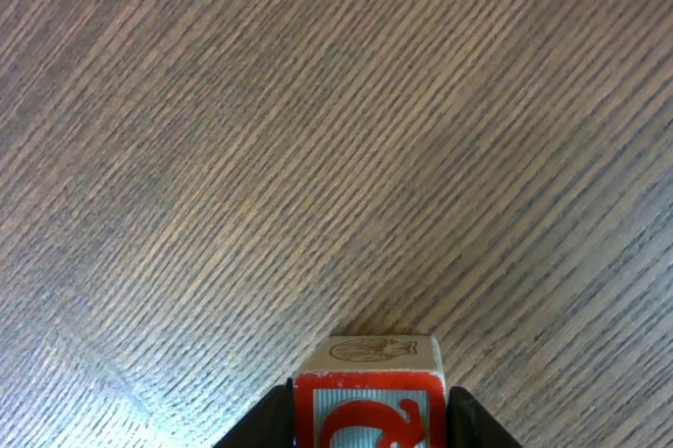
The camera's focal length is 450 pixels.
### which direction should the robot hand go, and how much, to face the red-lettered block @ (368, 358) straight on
0mm to the left, 11mm up

